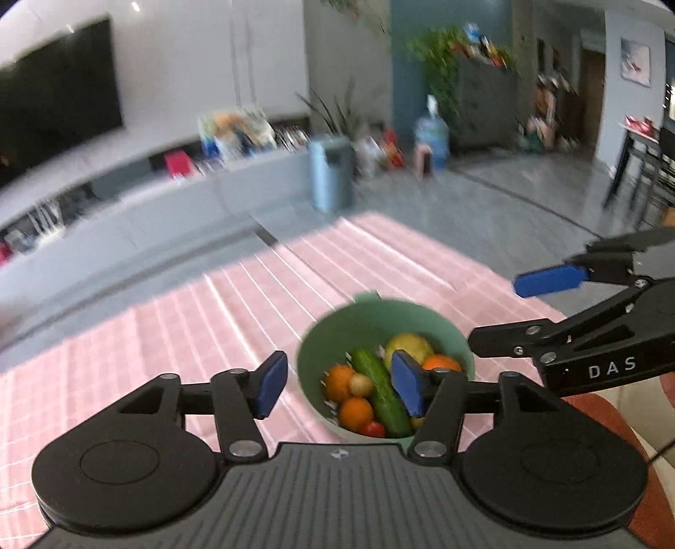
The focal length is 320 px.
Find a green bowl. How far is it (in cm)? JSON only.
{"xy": [364, 324], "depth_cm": 41.4}
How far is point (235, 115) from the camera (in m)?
1.616
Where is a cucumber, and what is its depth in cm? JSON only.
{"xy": [390, 412], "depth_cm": 31.8}
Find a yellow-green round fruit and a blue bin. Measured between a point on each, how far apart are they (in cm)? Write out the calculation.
Yellow-green round fruit: pixel (413, 343), depth ≈ 36.7 cm
Blue bin: pixel (331, 153), depth ≈ 152.9 cm
Difference in the image plane ≈ 74.3 cm
Depth difference = 152.9 - 36.7 = 116.2 cm
Straight-line distance = √(difference in the image plane² + depth difference²) = √(74.3² + 116.2²) = 137.9 cm
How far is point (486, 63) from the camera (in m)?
2.123
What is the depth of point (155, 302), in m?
0.543
